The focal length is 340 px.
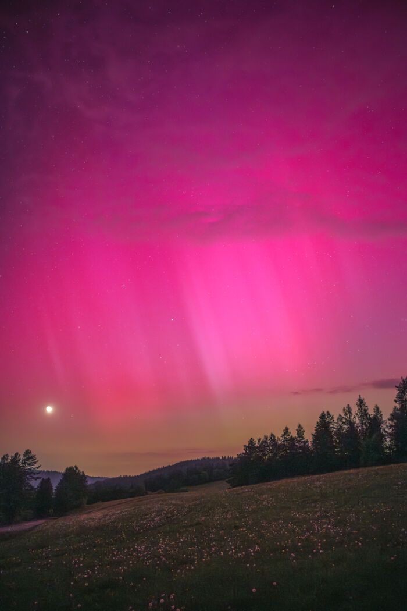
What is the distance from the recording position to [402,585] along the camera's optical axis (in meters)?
10.1

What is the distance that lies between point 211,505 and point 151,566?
1881 centimetres

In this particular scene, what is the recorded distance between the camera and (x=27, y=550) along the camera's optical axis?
77.2 ft

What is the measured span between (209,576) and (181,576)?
1.14 metres

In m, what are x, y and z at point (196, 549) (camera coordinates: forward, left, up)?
(16.98, 0.34, -12.30)

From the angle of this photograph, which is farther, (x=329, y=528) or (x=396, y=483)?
(x=396, y=483)

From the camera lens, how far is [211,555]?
15.6 meters

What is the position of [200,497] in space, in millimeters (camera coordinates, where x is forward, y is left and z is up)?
(43688, 339, -24841)

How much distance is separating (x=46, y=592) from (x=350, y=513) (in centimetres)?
1663

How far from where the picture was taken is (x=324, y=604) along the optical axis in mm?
9656

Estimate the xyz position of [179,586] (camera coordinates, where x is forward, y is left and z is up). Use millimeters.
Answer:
(12133, 848, -10123)

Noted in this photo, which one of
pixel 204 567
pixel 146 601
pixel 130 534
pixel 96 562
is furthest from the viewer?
pixel 130 534

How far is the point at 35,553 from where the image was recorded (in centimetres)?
2222

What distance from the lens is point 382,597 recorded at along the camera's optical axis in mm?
9539

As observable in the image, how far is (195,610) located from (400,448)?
7919 centimetres

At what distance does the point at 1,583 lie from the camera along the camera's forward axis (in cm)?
1497

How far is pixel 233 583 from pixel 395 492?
1973 cm

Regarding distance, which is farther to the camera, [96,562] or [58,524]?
[58,524]

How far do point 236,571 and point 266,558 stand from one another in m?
1.74

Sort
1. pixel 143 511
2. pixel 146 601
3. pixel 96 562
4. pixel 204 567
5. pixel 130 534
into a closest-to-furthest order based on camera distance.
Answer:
1. pixel 146 601
2. pixel 204 567
3. pixel 96 562
4. pixel 130 534
5. pixel 143 511

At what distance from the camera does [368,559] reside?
12.2 metres

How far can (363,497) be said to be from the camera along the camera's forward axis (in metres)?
25.1

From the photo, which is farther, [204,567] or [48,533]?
[48,533]
